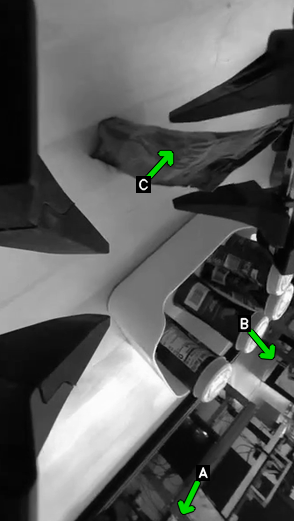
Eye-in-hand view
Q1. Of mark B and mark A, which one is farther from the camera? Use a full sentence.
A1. When mark A and mark B are compared by camera distance, the farther is mark B.

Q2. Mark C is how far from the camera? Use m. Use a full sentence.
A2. The distance between the lens and mark C is 0.2 meters.

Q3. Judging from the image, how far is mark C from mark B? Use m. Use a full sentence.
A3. The actual distance between mark C and mark B is close to 4.4 meters.

